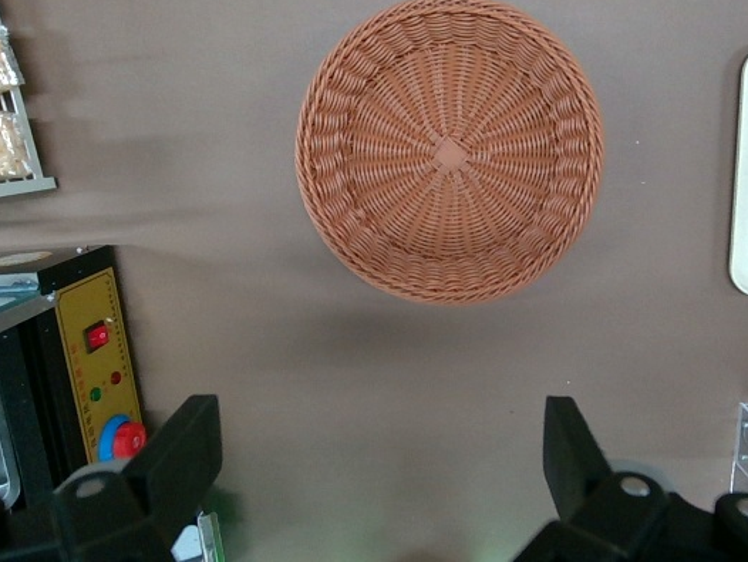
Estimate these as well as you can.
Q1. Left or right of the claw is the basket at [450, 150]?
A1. Right.

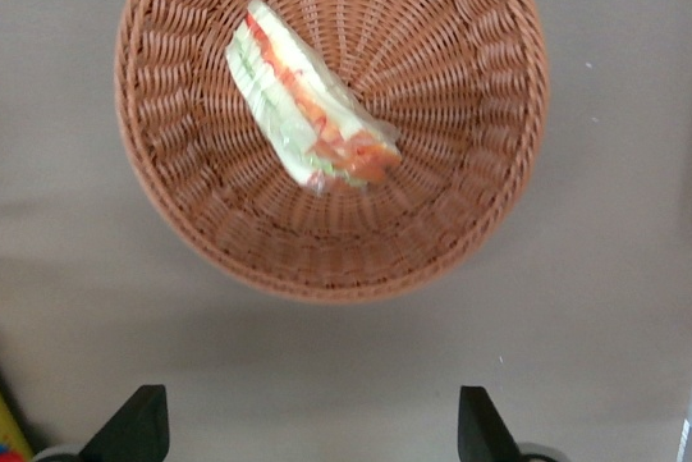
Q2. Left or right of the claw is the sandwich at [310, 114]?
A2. Left.

